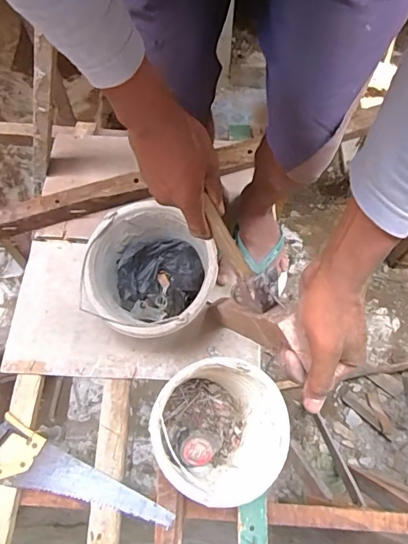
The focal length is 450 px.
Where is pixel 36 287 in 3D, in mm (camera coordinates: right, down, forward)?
(-370, 34, 1008)

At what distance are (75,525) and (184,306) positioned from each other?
1.246 metres

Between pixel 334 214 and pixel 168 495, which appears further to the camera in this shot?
pixel 334 214

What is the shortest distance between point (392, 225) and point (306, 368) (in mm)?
146

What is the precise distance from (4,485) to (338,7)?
93.8 centimetres

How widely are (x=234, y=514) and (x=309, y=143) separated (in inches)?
27.93

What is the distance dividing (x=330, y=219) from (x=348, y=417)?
1.011m

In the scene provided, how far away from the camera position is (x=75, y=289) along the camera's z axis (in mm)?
1019

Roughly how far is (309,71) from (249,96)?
230.2 cm

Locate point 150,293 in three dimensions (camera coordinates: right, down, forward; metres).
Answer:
(-0.109, 0.044, 0.922)

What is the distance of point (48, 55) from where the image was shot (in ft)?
2.640

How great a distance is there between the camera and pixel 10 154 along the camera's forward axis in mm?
2578

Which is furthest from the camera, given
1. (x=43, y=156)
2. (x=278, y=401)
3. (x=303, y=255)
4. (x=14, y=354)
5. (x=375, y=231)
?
(x=303, y=255)

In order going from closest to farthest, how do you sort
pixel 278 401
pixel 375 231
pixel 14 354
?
pixel 375 231, pixel 278 401, pixel 14 354

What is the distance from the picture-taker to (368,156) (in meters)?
0.351

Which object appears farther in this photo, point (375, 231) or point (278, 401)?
point (278, 401)

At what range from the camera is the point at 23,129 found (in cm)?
125.7

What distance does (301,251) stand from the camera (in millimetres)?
2320

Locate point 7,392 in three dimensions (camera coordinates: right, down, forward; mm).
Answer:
(-913, 560, 2110)

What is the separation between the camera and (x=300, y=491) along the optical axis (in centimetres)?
184.5

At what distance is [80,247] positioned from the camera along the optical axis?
1043 millimetres

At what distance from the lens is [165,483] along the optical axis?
85.1cm

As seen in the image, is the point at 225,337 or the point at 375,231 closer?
the point at 375,231
